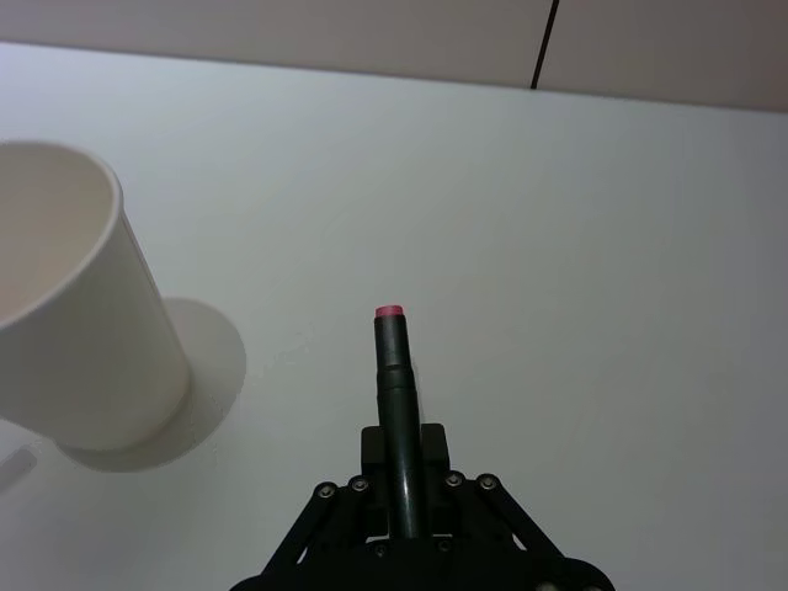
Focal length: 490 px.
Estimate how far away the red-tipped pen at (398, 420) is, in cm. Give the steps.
True size ≈ 1.4 cm
Opposite edges: (379, 423), (418, 419)
Size in pixels = √((418 - 379)² + (423 - 419)²) = 39 px
Depth = focal length × true size / size in pixels = 490 × 1.4 / 39 = 17.6 cm
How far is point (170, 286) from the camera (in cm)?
28.1
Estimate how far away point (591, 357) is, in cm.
25.5
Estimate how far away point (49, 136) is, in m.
0.360
